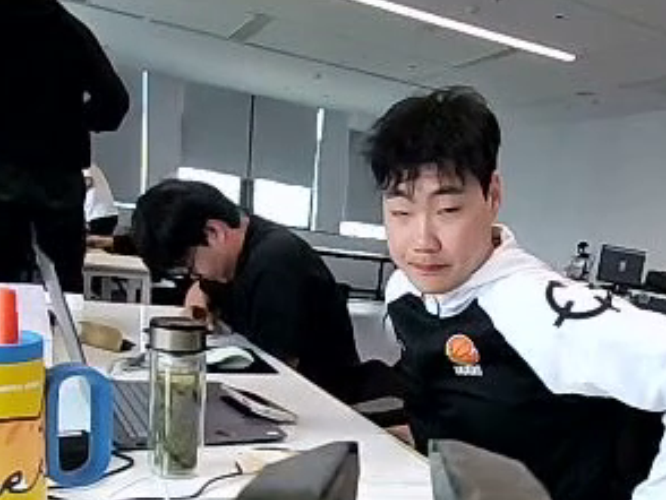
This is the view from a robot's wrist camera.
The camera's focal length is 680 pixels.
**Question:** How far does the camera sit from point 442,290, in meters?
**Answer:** 0.945 meters

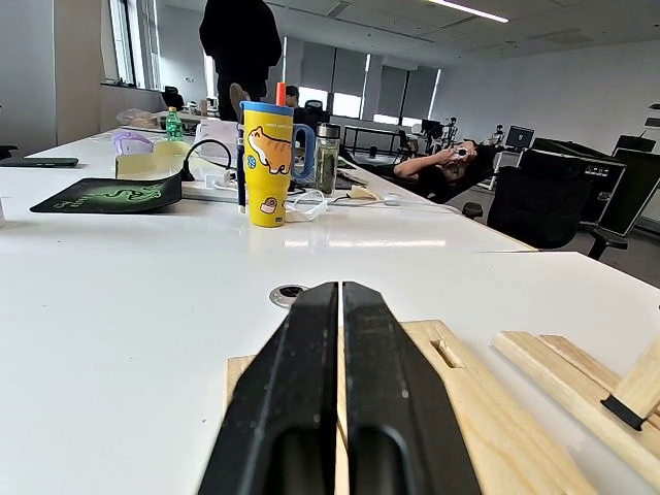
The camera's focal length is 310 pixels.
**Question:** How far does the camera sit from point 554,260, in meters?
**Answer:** 0.599 meters

